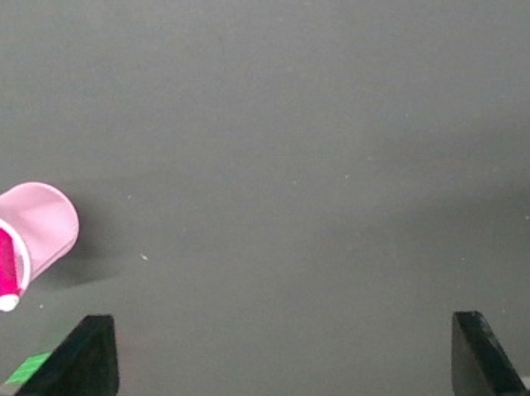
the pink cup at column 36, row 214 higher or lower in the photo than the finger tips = higher
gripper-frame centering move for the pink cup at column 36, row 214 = left by 24.4 cm, then down by 4.0 cm
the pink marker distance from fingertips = 40.2 cm
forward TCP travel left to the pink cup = 34.0 cm
